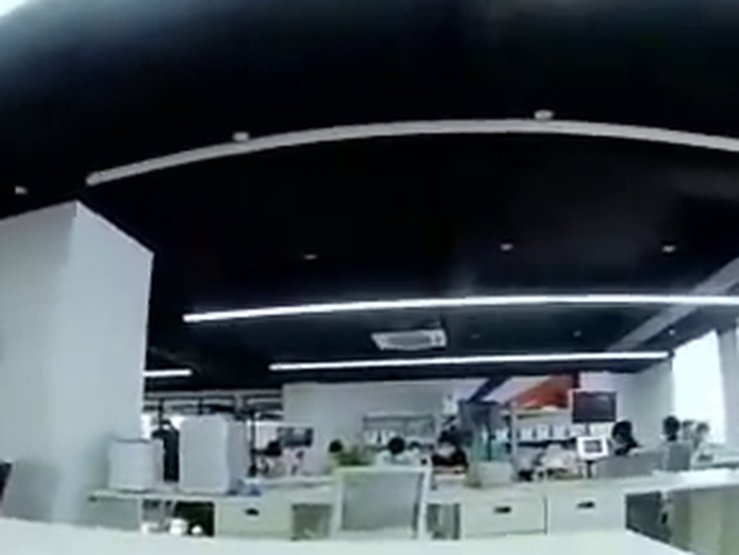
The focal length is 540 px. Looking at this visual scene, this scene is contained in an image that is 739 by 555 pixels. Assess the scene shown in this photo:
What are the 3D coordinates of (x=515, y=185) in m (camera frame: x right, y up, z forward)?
(0.998, 0.660, 3.614)

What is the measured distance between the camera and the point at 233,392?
17.124ft

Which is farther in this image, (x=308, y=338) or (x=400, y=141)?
(x=308, y=338)

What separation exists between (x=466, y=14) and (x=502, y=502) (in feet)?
7.43

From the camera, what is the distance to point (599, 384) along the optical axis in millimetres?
5469

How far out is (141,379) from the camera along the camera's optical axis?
3.63 meters

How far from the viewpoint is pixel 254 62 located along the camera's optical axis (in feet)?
8.29

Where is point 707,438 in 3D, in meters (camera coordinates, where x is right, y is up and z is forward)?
(3.794, -1.566, 4.961)

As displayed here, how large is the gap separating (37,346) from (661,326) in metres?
5.76

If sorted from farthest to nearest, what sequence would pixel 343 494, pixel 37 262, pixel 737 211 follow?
pixel 737 211 → pixel 37 262 → pixel 343 494

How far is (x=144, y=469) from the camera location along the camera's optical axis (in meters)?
2.63

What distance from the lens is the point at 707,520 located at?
2502 millimetres

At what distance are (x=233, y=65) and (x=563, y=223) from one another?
8.925ft

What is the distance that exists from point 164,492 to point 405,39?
2576 millimetres

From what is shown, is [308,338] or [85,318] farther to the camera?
[308,338]

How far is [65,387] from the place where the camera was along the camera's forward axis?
9.114 ft

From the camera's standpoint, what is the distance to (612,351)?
17.910 ft

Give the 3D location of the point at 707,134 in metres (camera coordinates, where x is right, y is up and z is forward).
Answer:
(2.109, 1.013, 2.857)

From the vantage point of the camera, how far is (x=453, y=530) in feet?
7.46

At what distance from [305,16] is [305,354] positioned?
4078mm

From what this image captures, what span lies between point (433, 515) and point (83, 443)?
211.3 cm

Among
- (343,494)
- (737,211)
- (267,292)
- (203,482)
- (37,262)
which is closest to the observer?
(343,494)

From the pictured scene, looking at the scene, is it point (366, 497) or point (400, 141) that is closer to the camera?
point (366, 497)
